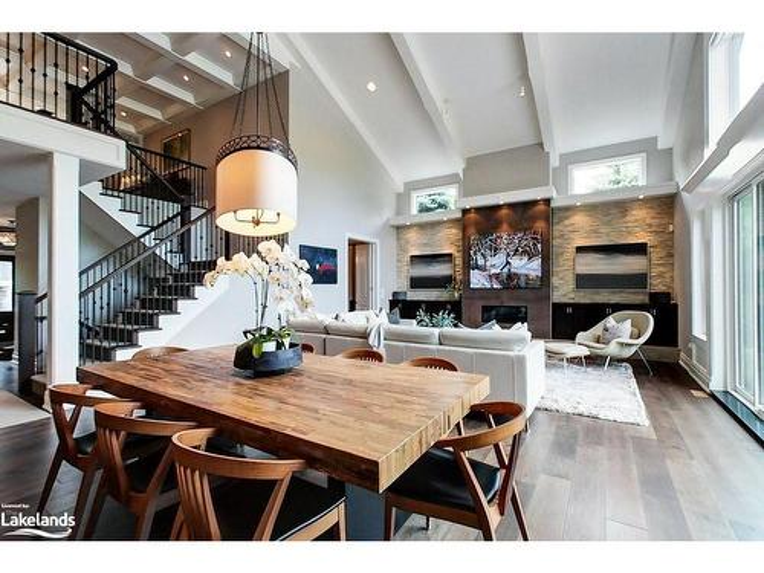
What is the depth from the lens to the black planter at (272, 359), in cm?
193.1
